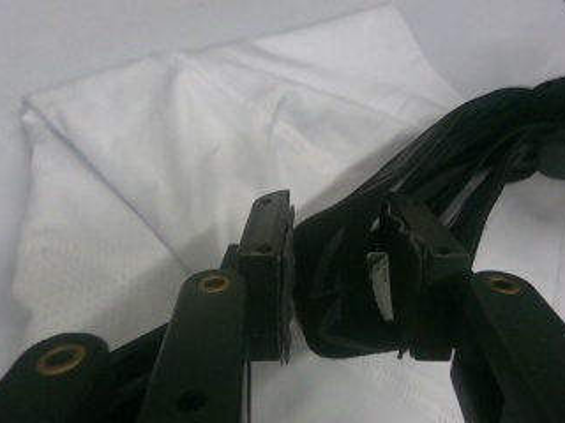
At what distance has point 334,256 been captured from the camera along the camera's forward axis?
0.10 metres

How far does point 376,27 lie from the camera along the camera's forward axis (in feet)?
0.79

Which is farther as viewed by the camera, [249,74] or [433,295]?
[249,74]

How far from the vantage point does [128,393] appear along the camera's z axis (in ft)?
0.19

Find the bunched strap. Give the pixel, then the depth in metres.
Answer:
(456, 133), 0.158 metres

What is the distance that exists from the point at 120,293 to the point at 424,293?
100 millimetres

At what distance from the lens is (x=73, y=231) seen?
0.449 feet

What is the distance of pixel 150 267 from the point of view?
13.7 centimetres

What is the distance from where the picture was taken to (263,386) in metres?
0.12

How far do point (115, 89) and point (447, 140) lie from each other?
14.3 centimetres

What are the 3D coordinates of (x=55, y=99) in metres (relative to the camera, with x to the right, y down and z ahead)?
(-0.093, -0.046, 0.161)

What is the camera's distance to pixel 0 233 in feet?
0.43

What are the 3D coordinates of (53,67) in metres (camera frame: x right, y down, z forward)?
(-0.098, -0.062, 0.168)

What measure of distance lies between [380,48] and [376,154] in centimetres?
8.4

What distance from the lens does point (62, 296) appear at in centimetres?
12.6

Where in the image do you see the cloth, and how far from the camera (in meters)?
[182,133], 0.167 meters

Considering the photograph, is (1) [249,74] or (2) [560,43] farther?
(2) [560,43]

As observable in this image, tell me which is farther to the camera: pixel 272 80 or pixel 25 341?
pixel 272 80

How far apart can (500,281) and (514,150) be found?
11.6 cm
